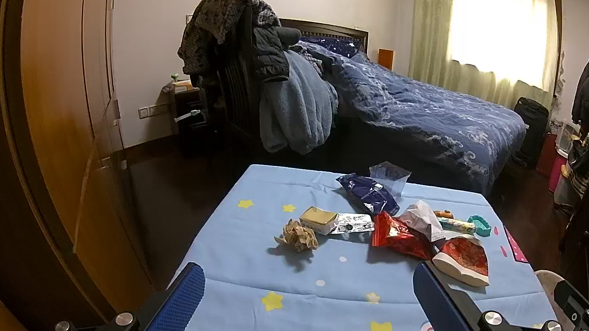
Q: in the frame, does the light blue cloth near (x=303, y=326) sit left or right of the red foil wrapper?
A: left
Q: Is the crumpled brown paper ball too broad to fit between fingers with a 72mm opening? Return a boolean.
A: false
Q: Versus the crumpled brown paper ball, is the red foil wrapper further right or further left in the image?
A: right
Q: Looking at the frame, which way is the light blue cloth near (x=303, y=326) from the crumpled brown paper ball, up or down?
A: down
